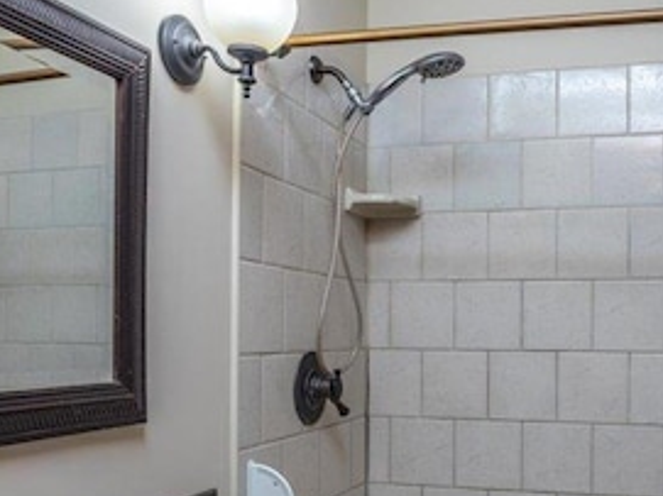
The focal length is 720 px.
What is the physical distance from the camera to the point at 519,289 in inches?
79.0

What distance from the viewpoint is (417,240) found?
7.10 ft

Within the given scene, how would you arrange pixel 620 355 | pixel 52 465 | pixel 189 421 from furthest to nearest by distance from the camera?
pixel 620 355
pixel 189 421
pixel 52 465

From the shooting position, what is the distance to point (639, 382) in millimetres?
1827

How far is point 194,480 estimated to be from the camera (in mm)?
1457

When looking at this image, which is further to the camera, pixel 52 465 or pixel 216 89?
pixel 216 89

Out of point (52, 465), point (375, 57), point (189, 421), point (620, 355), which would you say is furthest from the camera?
point (375, 57)

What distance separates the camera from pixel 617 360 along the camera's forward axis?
1859 mm

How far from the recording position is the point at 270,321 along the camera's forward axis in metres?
1.71

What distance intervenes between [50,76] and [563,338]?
136 cm

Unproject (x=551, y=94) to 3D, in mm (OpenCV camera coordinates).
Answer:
(634, -438, 2039)

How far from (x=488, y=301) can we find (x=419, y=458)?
514 mm

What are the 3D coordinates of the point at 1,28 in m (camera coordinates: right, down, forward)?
(-0.44, -0.30, 1.18)

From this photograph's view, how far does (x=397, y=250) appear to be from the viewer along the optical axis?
7.17ft

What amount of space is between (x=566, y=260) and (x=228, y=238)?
3.06 feet

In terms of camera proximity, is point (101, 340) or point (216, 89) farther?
point (216, 89)

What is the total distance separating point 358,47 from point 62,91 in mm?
1142

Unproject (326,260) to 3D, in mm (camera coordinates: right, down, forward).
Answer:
(-1, 39, 1977)

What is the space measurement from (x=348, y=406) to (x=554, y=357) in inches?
23.6

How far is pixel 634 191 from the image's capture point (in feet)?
6.21

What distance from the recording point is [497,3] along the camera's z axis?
2191mm

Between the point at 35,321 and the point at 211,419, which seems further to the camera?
the point at 211,419

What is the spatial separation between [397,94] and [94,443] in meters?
1.41
